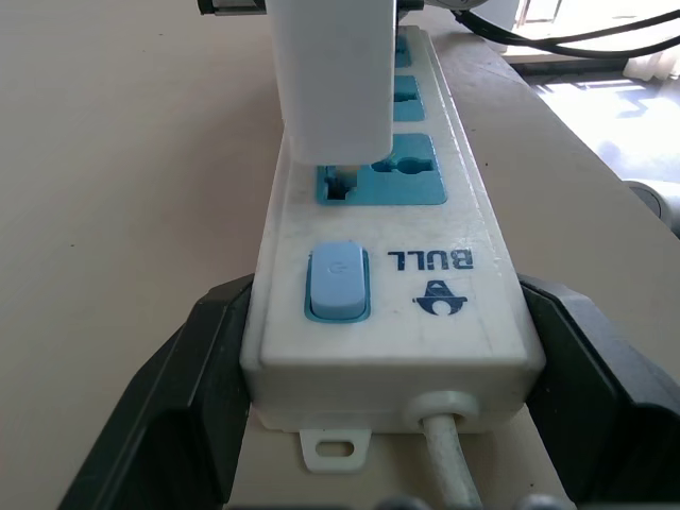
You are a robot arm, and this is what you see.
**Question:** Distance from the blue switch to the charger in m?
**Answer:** 0.039 meters

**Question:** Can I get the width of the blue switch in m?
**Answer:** 0.013 meters

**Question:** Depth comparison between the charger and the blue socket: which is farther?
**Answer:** the blue socket

